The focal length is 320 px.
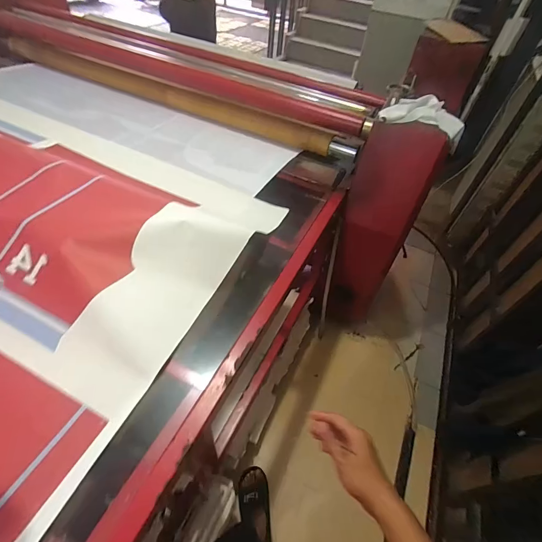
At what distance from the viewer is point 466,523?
3.591 ft

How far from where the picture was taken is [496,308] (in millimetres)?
1672

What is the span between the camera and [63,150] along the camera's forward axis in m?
1.238

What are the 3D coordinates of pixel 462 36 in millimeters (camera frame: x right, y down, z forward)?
(649, -793, 1077)

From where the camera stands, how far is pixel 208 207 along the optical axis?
1.083 m

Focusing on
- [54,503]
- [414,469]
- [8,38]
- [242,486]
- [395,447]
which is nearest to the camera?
[54,503]

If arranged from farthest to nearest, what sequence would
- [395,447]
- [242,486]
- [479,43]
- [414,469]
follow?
[395,447] > [414,469] > [242,486] > [479,43]

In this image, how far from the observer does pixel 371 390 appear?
1.740 m

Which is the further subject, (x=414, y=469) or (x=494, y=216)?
(x=494, y=216)

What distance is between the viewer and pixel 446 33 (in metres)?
1.079

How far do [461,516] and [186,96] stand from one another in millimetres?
2113

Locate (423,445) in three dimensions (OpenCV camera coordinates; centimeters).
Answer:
(70.1, 80.3, 146.4)

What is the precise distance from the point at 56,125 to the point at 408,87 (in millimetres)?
1463

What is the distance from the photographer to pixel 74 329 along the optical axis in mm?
726

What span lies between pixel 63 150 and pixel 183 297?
0.892 meters

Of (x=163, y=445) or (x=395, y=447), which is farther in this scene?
(x=395, y=447)

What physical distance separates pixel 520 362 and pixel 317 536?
38.20 inches

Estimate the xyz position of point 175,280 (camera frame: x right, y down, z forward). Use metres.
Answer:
(-0.243, 0.025, 0.807)

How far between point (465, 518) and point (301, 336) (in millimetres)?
912

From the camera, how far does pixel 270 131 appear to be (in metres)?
1.475

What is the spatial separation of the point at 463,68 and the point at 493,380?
108.4cm

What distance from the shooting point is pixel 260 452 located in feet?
4.505
